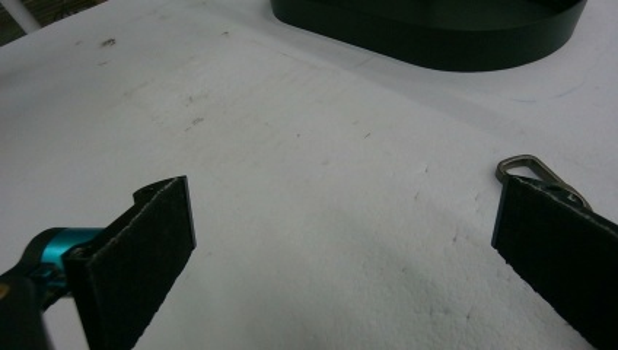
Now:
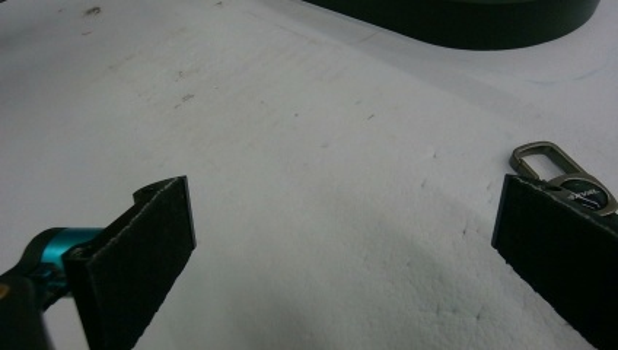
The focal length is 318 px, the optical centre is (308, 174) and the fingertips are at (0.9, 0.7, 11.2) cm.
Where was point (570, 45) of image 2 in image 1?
[550, 66]
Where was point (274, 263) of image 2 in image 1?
[280, 270]
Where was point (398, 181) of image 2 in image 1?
[393, 194]
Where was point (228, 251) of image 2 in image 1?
[236, 261]
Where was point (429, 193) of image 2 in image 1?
[421, 204]
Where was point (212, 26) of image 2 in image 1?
[219, 55]
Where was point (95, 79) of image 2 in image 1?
[111, 105]
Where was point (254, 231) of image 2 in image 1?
[260, 242]
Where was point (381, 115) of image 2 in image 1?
[376, 134]
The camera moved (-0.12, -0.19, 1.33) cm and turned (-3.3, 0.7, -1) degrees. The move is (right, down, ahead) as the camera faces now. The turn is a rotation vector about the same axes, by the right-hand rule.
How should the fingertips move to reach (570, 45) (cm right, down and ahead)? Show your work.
Same point in image 1: (550, 66)
Lens distortion: small
With the camera's turn undone = (550, 66) rotated by (3.3, -0.7, 1) degrees = (551, 51)
Shift in x = 551 - 570 = -19 px
Pixels from centre = 551 - 308 = 243 px
Depth = (focal length * move right - pixels from centre * move ahead) / shift = (318 * (-0.12) - 243 * 1.33) / (-19) = (-38.16 - 323.19) / (-19) = -361.35 / (-19) = 19.0 cm
Right of the camera ~ 15.8 cm
Down from the camera ~ -7.8 cm
Offset = (right, down, depth) - fingertips = (15.8, -7.8, 19.0) - (0.9, 0.7, 11.2) = (14.9, -8.5, 7.8) cm
Between the fingers? no
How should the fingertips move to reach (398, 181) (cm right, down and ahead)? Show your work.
Same point in image 1: (393, 194)
Lens distortion: small
With the camera's turn undone = (393, 194) rotated by (3.3, -0.7, 1) degrees = (388, 177)
Shift in x = 388 - 398 = -10 px
Pixels from centre = 388 - 308 = 80 px
Depth = (focal length * move right - pixels from centre * move ahead) / shift = (318 * (-0.12) - 80 * 1.33) / (-10) = (-38.16 - 106.4) / (-10) = -144.56 / (-10) = 14.5 cm
Right of the camera = (x - centre x) * depth / focal length = (398 - 308) * 14.5 / 318 = 4.1 cm
Down from the camera = (y - centre y) * depth / focal length = (181 - 174) * 14.5 / 318 = 0.3 cm
Offset = (right, down, depth) - fingertips = (4.1, 0.3, 14.5) - (0.9, 0.7, 11.2) = (3.2, -0.4, 3.3) cm
Between the fingers? no
